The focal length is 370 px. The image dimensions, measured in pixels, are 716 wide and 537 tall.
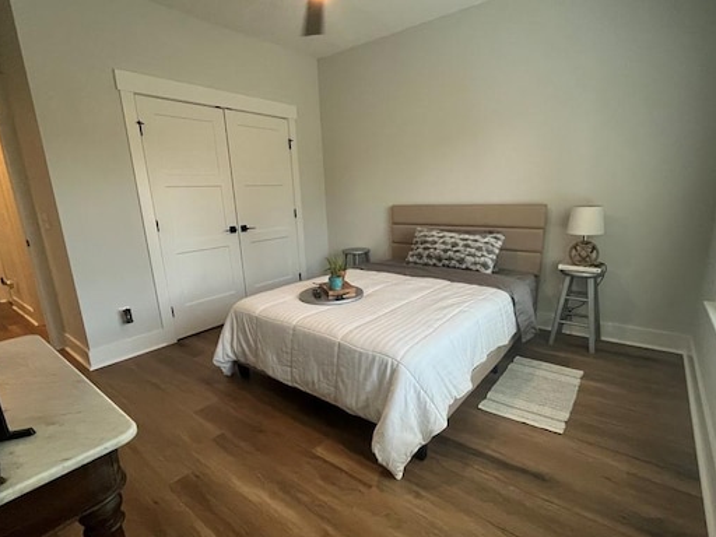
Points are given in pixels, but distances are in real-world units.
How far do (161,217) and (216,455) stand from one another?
2.18 m

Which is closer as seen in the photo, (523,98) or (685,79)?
(685,79)

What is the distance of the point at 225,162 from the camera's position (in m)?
3.64

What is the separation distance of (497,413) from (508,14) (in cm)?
309

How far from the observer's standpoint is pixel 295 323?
2079mm

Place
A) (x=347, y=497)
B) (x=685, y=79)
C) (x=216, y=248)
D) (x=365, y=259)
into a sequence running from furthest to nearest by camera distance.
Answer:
(x=365, y=259) > (x=216, y=248) > (x=685, y=79) > (x=347, y=497)

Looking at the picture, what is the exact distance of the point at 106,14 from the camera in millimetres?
2835

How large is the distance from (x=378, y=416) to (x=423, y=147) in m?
2.80

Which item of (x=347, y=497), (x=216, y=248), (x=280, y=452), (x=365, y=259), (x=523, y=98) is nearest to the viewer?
(x=347, y=497)

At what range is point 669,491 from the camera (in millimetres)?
1505

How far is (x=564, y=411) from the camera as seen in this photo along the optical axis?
2.08m

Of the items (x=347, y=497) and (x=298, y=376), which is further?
(x=298, y=376)

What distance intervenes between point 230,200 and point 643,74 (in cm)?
355

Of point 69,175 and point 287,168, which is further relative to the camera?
point 287,168

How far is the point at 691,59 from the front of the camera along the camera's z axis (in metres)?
2.38

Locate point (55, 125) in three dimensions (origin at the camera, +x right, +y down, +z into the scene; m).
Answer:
(-2.10, -0.99, 2.67)

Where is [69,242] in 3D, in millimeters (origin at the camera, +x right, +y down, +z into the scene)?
(-2114, -183, 2783)

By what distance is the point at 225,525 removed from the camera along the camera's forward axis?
59.0 inches

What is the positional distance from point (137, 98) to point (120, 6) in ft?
2.09

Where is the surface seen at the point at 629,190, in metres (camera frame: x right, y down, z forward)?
(2.06, -0.58, 2.70)

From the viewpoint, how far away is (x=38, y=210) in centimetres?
308

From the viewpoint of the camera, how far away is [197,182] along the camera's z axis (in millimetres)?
3451

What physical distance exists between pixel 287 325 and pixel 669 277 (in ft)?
9.16
